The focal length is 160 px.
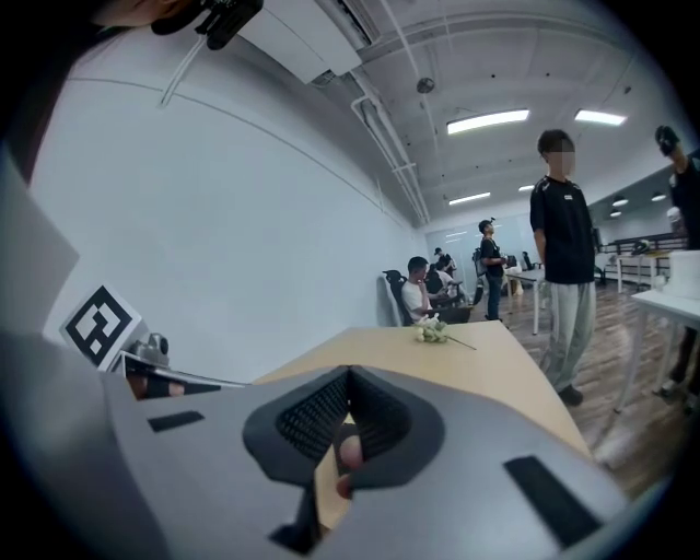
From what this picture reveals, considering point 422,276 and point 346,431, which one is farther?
point 422,276

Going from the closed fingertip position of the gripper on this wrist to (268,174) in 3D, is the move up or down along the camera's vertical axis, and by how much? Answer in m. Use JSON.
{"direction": "up", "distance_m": 0.688}

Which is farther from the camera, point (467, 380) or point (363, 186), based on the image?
point (363, 186)

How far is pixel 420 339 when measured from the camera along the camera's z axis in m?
0.73

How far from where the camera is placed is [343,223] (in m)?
1.43

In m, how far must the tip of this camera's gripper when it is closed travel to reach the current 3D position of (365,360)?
0.64

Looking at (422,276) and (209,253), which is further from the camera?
(422,276)

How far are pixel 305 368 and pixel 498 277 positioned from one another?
2735 mm

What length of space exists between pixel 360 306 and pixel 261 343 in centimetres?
92.6

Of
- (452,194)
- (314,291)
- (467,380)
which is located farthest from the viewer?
(452,194)

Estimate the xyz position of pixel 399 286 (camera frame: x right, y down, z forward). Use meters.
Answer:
(0.533, 0.031, 1.800)

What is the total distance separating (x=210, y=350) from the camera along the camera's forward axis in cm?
48.4

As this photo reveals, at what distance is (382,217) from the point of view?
237.6 cm

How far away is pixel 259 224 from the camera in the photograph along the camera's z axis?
0.75m

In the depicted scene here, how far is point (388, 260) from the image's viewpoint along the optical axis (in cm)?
229.5

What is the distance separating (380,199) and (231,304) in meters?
2.47

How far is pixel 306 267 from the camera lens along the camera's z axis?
0.99 m

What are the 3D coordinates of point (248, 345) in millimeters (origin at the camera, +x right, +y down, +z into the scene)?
(-445, 267, 622)

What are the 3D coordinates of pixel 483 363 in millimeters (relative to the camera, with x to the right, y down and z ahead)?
(442, 270, 434)

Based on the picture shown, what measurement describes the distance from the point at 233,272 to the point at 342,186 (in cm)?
134.1

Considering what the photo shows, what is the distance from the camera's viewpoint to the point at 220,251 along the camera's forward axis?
575 mm

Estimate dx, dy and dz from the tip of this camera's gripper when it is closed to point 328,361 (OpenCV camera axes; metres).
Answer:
(-0.102, 0.313, 0.619)

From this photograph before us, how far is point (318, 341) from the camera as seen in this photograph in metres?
0.98

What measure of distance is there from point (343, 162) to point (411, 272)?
57.27 inches

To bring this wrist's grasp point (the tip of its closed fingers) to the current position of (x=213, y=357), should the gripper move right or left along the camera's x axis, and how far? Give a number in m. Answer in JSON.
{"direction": "left", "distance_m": 0.519}

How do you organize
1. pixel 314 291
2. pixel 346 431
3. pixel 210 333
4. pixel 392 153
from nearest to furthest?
1. pixel 346 431
2. pixel 210 333
3. pixel 314 291
4. pixel 392 153

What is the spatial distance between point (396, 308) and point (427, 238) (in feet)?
12.19
